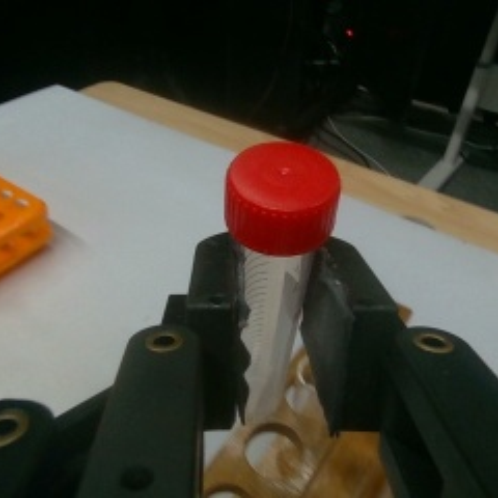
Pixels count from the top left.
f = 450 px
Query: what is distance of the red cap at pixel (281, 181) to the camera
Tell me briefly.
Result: Around 7.2 cm.
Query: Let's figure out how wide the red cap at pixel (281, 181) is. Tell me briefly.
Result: I'd say 1.8 cm.
